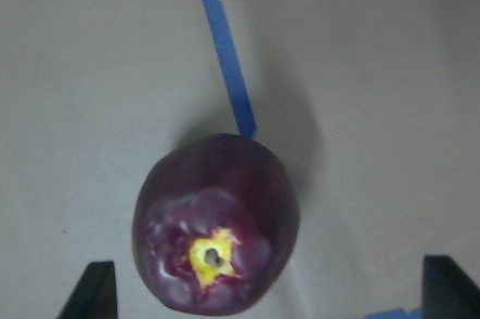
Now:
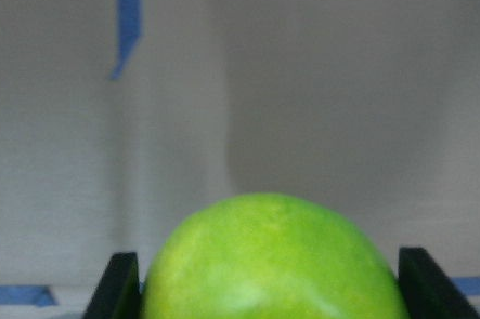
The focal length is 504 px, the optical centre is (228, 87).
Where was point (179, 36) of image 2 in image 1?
[286, 120]
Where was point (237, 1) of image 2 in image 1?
[326, 82]
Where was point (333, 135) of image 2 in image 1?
[432, 170]
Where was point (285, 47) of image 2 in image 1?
[373, 108]
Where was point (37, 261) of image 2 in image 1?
out of view
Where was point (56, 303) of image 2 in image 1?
out of view
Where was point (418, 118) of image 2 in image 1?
out of view
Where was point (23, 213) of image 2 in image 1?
hidden
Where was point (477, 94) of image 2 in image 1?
out of view
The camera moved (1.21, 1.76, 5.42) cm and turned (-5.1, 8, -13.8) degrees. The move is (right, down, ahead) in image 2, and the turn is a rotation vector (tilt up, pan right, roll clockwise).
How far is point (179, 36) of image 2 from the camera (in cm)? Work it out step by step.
Match in image 1: (286, 120)
Lens distortion: small
Without the rotation = (286, 120) rotated by (5.1, -8, 13.8) degrees = (212, 80)
Disparity in y = 80 − 36 = 44 px
Pixels from centre = 80 − 87 = -7 px
Depth = (focal length × move down − pixels from centre × move ahead) ÷ disparity = (504 × 1.76 − (-7) × 5.42) ÷ 44 = (887.04 − (-37.94)) ÷ 44 = 924.98 ÷ 44 = 21.0 cm
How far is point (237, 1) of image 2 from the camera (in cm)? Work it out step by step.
Match in image 1: (326, 82)
Lens distortion: small
Without the rotation = (326, 82) rotated by (5.1, -8, 13.8) degrees = (259, 53)
Disparity in y = 53 − 1 = 52 px
Pixels from centre = 53 − 87 = -34 px
Depth = (focal length × move down − pixels from centre × move ahead) ÷ disparity = (504 × 1.76 − (-34) × 5.42) ÷ 52 = (887.04 − (-184.28)) ÷ 52 = 1071.32 ÷ 52 = 20.6 cm
